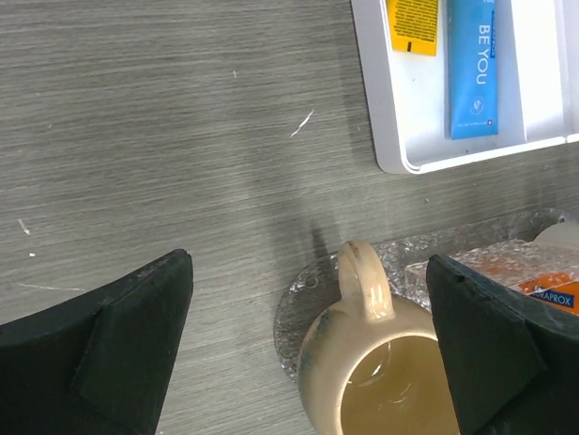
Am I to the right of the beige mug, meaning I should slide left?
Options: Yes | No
No

